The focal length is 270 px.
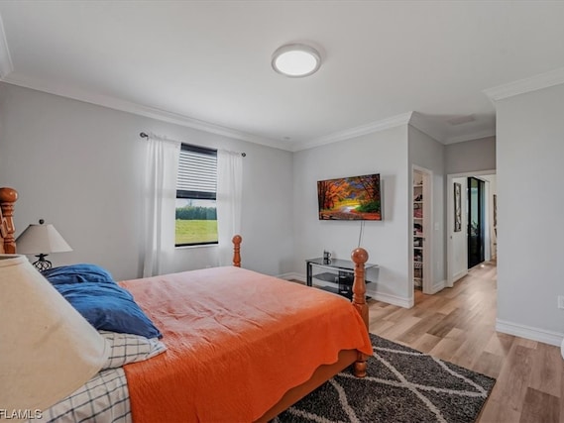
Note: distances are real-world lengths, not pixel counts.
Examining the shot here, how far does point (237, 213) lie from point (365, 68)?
8.92 ft

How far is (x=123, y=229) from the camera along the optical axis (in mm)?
3326

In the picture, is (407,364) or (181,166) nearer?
(407,364)

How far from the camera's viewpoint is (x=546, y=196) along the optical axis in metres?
2.54

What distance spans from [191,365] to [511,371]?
2.51 metres

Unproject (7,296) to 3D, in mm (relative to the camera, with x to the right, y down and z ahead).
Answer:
(-476, 149, 491)

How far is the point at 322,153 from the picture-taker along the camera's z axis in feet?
15.5

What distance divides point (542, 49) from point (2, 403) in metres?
3.49

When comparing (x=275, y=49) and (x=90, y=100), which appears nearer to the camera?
(x=275, y=49)

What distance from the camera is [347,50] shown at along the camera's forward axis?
7.18 ft

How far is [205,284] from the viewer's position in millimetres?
2551

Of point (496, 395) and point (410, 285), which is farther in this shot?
point (410, 285)

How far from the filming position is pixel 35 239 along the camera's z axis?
224cm

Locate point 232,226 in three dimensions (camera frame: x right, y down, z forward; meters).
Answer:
(-0.76, 0.23, 4.25)

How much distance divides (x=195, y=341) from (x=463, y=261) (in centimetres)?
581

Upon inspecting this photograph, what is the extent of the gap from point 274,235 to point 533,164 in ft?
12.0

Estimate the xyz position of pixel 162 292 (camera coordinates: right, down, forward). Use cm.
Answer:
(-101, 69, 234)

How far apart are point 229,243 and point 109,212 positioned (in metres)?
1.60

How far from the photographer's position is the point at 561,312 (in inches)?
97.0

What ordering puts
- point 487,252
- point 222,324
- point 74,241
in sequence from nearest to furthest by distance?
point 222,324, point 74,241, point 487,252

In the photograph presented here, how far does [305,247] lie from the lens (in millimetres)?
5004

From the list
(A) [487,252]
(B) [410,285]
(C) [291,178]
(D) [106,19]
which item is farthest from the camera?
(A) [487,252]

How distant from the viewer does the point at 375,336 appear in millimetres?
2800
